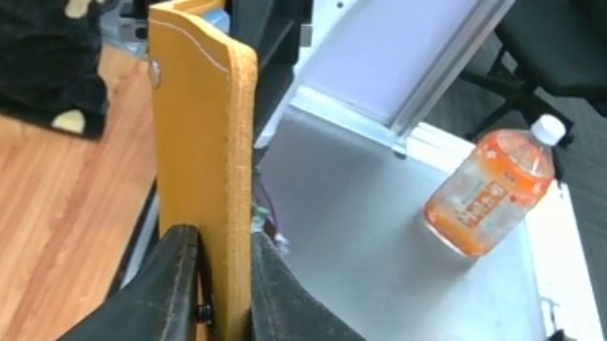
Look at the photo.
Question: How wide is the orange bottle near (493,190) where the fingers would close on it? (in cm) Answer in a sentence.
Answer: The span of the orange bottle near (493,190) from edge to edge is 8.9 centimetres.

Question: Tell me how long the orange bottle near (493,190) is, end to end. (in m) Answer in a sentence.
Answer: The span of the orange bottle near (493,190) along its longest direction is 0.203 metres.

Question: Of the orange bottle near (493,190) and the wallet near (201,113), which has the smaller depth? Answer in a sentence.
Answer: Between the wallet near (201,113) and the orange bottle near (493,190), the nearer to the camera turns out to be the wallet.

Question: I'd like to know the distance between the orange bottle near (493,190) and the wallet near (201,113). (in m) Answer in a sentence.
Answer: The actual distance between the orange bottle near (493,190) and the wallet near (201,113) is close to 0.760 metres.

